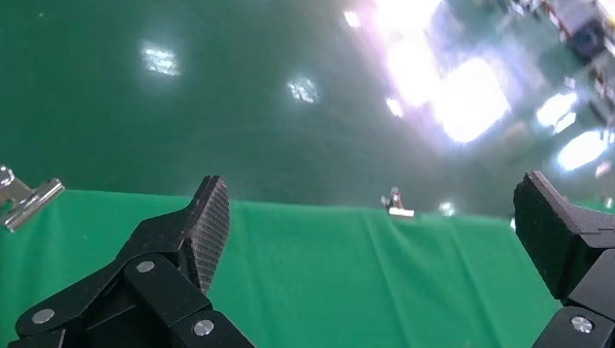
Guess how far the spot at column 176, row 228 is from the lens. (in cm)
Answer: 12.8 cm
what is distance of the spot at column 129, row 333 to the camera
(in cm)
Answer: 10.7 cm
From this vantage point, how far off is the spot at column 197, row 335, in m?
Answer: 0.088 m
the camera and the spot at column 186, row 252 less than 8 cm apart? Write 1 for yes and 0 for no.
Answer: 0
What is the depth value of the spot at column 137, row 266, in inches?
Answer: 4.3 in
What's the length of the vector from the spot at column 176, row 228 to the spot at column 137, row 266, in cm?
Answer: 2.1 cm
